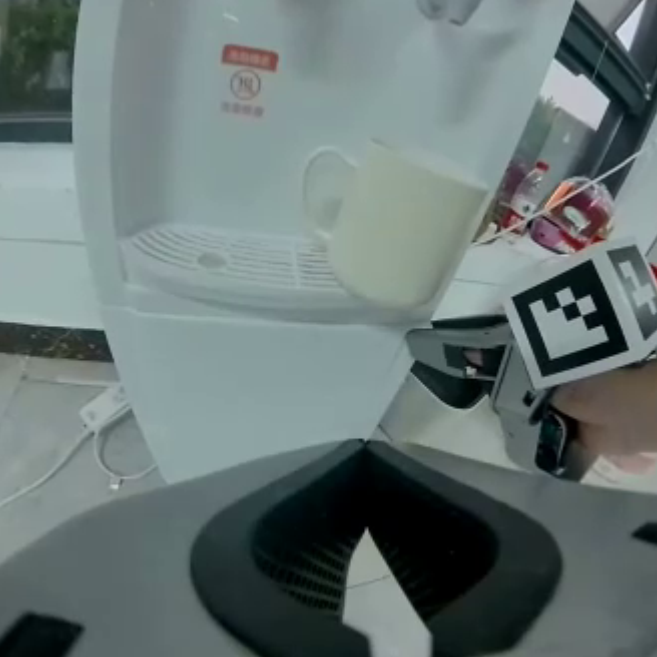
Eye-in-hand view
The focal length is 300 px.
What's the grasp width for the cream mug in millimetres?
Roughly 109 millimetres

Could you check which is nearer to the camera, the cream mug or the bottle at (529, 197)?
The cream mug

